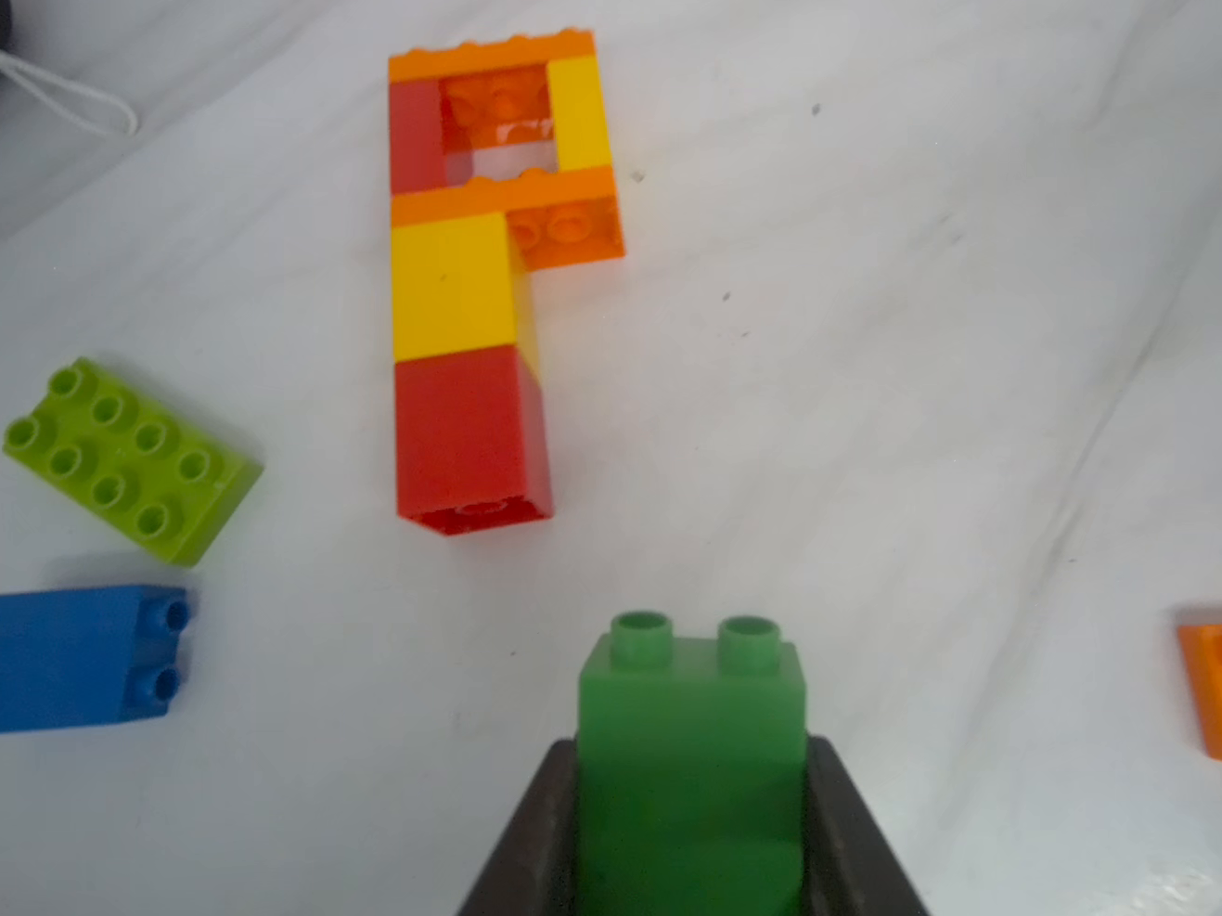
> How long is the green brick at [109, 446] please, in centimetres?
I'd guess 7 cm.
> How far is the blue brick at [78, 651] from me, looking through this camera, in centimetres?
It's roughly 16 cm from the lens.
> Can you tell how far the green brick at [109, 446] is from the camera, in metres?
Around 0.18 m.
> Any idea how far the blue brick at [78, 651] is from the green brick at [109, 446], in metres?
Looks like 0.05 m.
